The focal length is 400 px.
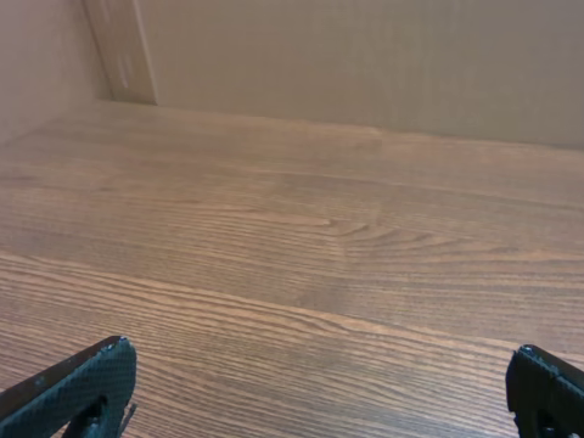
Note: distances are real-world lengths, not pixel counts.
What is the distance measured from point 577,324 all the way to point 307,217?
0.257 meters

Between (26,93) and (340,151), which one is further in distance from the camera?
(26,93)

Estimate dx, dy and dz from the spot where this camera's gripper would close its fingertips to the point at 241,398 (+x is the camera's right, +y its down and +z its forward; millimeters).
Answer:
(-39, 82, 162)

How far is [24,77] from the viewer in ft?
1.945

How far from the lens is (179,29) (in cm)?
61.1

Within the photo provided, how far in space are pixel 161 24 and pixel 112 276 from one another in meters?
0.435

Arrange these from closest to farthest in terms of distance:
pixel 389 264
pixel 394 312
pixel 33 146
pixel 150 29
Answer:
1. pixel 394 312
2. pixel 389 264
3. pixel 33 146
4. pixel 150 29

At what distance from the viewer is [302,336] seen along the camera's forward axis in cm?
29.3

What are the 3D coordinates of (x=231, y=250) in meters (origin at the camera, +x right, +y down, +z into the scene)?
(-0.056, 0.029, 0.378)

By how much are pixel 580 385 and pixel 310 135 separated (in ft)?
1.771

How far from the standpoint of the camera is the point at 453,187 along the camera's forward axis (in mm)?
455

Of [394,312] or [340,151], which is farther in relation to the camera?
[340,151]

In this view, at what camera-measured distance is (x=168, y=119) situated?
2.111ft

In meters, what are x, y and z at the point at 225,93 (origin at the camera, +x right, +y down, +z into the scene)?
(-0.105, -0.203, 0.647)

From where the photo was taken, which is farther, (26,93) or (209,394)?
(26,93)

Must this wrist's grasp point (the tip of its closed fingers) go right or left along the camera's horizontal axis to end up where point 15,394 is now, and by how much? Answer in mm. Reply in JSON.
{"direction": "left", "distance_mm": 52}

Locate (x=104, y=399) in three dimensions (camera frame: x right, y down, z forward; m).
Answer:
(-0.039, 0.038, 0.086)

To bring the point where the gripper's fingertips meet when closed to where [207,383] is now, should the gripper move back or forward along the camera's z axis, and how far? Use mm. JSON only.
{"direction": "forward", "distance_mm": 171}

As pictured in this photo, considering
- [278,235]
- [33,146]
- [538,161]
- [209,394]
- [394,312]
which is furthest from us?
[33,146]

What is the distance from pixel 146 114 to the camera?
66.5cm

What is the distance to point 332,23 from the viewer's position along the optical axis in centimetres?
54.0

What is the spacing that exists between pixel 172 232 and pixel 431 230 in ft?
0.851

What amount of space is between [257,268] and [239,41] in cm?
39.1

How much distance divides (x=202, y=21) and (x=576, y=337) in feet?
1.977

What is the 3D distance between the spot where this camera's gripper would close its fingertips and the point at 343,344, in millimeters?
201

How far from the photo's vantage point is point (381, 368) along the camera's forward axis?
0.268 meters

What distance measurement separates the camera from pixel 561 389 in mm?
71
